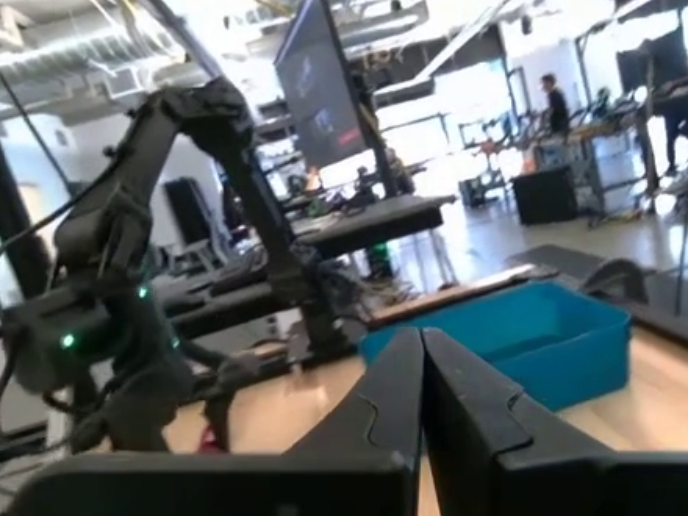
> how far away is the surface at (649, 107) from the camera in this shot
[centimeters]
About 370.6cm
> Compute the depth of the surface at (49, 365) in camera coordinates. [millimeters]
About 417mm
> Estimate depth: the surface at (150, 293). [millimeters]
About 497mm
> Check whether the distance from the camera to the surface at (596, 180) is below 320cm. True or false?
False
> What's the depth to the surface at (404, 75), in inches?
About 207.0in
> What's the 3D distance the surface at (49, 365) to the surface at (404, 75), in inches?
About 208.9in
